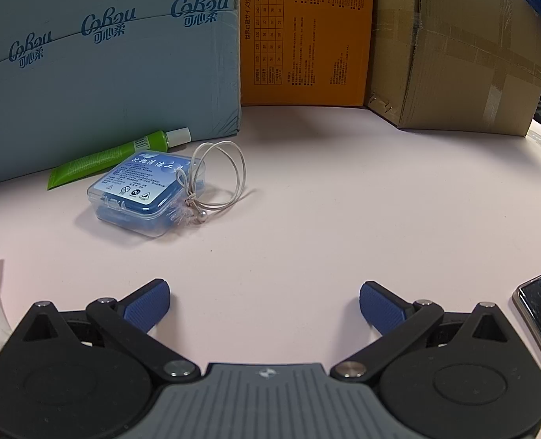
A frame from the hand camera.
> I need to know which is nearer the camera, pixel [322, 353] or pixel [370, 395]. Tell me briefly.
Looks like pixel [370, 395].
> how far past pixel [221, 415] is pixel [85, 269], depth-wise
Tell me briefly.
Approximately 116mm.
> Depth reading at pixel [98, 201]? Answer in a sentence.
I'd say 189mm.
